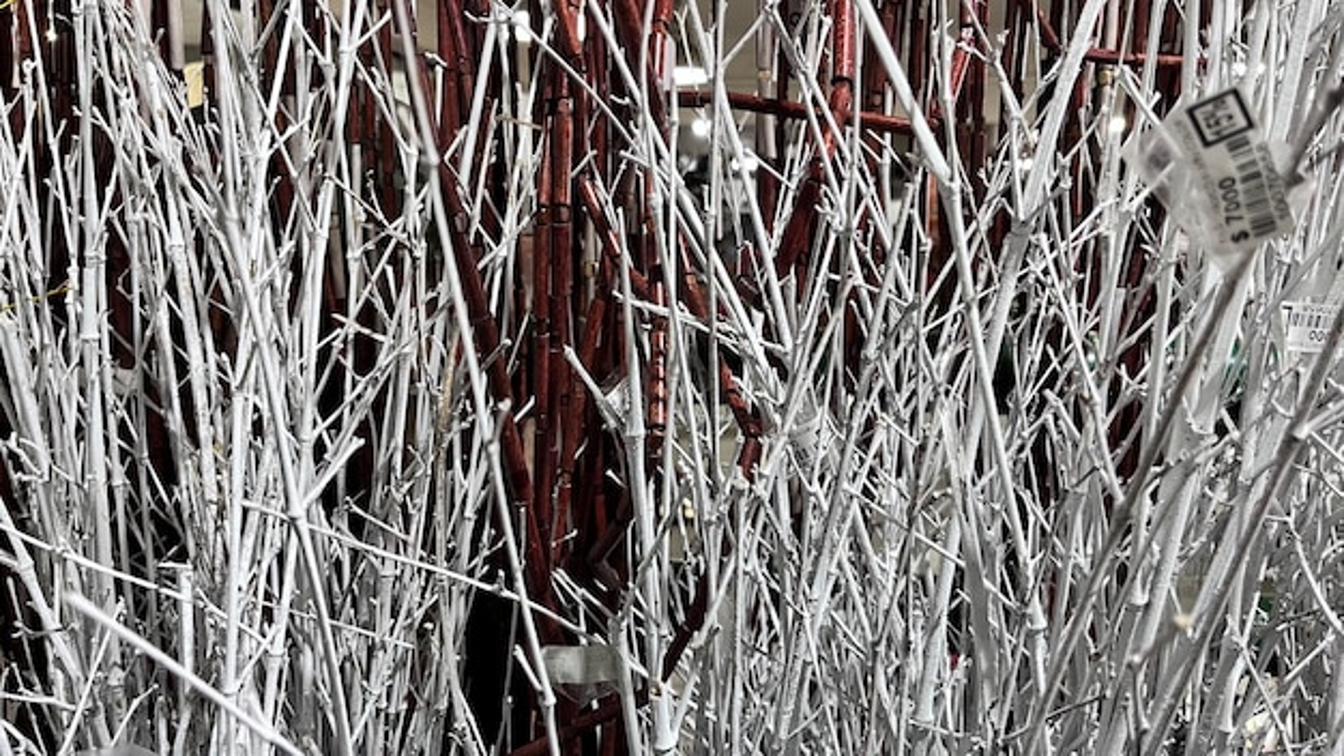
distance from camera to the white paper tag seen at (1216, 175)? 0.571 m
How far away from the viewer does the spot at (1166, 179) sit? 0.582 m
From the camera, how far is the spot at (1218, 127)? 0.567 m
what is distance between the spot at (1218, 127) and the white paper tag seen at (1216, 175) 0.014 m
